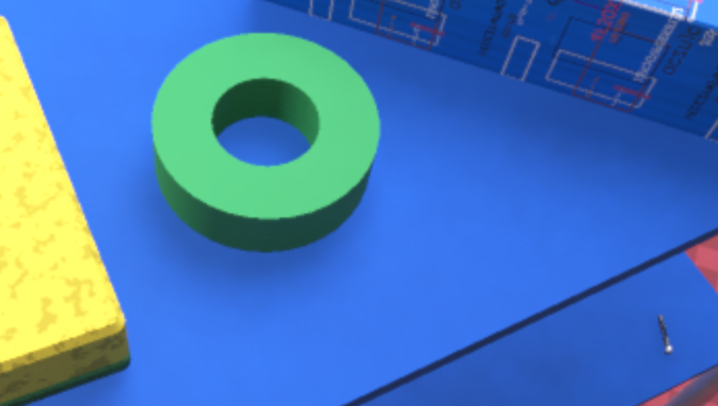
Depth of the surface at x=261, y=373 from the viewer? 27.5 cm
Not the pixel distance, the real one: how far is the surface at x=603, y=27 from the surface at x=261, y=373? 14.4 cm
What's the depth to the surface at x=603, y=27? 31.6 cm
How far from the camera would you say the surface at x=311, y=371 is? 27.7 cm
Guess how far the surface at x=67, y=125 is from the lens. 31.1 cm
